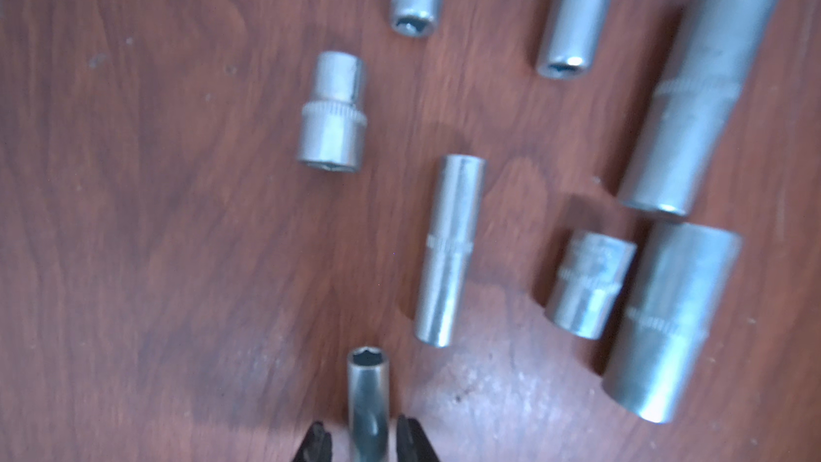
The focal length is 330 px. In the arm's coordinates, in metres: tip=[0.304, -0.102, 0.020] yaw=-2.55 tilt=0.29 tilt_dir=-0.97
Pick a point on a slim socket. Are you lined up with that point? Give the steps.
Slim socket: at (364, 384)
Where the gripper would land: (369, 424)
Gap right in the image ≈ -0.001 m
Gap up in the image ≈ 0.013 m
Image right, in the arm's axes = (cos(yaw), sin(yaw)) = (cos(-2.55), sin(-2.55)) = (-0.830, -0.558)
Image up, in the arm's axes = (-sin(yaw), cos(yaw)) = (0.558, -0.830)
Move = gap right × image right + gap up × image up = -0.001 × (-0.830, -0.558) + 0.013 × (0.558, -0.830) = (0.008, -0.010) m
New position = tip + move = (0.304, -0.102) + (0.008, -0.010) = (0.312, -0.112) m
Distance to move = √(0.008² + (-0.010)²) = 0.013 m
Lined up (within 0.02 m)? 0.013 < 0.02, so yes
